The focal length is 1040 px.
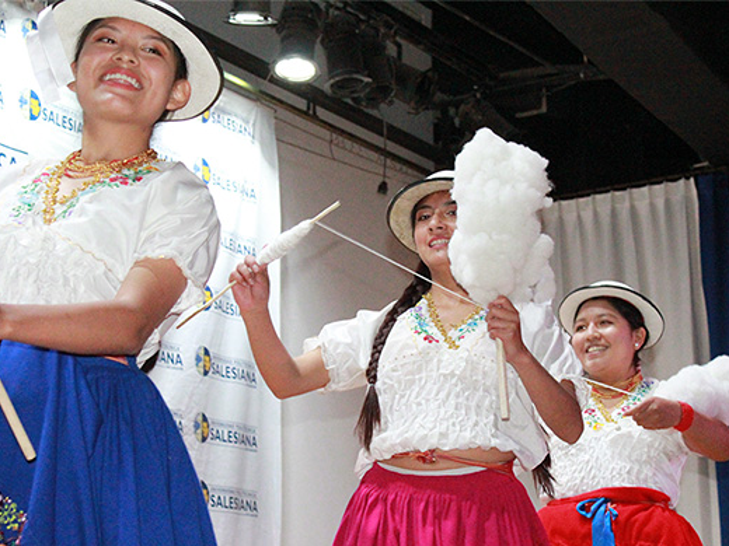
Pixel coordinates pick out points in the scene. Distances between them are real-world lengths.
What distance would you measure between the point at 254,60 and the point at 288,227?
0.83 metres

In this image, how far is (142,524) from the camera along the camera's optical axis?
150cm

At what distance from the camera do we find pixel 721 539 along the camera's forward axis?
5.34 meters

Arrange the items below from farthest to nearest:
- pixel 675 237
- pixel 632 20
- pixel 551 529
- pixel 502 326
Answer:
pixel 675 237 > pixel 632 20 > pixel 551 529 > pixel 502 326

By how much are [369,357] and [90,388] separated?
3.92 feet

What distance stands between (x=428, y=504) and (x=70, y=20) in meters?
1.30

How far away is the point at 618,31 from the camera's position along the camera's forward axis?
14.3 ft

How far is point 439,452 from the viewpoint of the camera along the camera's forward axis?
7.92 feet

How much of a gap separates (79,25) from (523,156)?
0.99m

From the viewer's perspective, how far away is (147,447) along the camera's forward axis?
5.17ft

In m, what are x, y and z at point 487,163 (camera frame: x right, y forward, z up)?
(0.27, 2.32, 0.24)

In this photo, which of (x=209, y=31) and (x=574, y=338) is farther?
(x=209, y=31)

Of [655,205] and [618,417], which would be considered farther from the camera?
[655,205]

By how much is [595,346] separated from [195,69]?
225 cm

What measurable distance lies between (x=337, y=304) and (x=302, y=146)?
843mm

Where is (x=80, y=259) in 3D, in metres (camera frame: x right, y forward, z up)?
(-0.46, 1.68, 0.02)

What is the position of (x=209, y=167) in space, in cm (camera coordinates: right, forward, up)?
(-66, 438, 45)

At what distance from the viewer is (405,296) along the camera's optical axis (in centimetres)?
282

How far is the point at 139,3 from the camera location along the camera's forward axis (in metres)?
1.92

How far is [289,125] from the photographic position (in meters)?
5.28

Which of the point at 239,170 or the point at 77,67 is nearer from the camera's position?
the point at 77,67

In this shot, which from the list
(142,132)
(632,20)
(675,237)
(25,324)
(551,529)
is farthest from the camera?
(675,237)

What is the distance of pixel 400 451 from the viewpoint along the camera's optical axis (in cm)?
246
